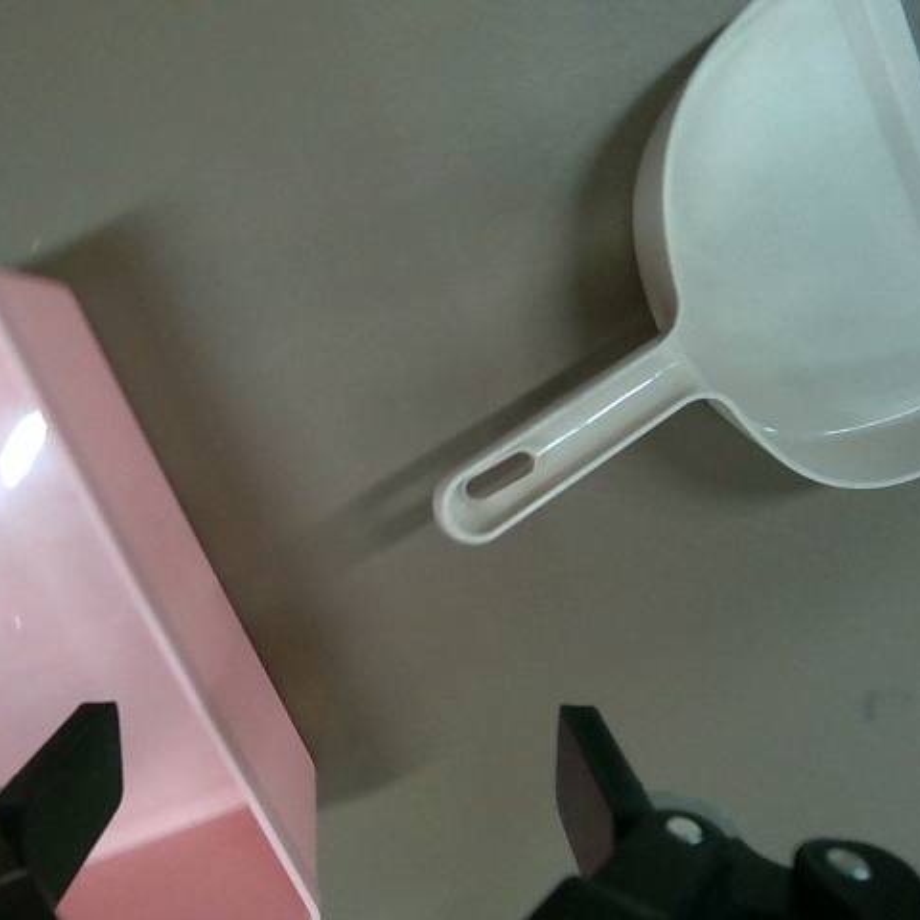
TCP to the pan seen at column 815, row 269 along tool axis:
8 inches.
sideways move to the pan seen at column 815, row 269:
Right: 8 inches.
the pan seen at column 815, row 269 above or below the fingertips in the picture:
Above.
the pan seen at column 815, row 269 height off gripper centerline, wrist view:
Up: 6 inches.
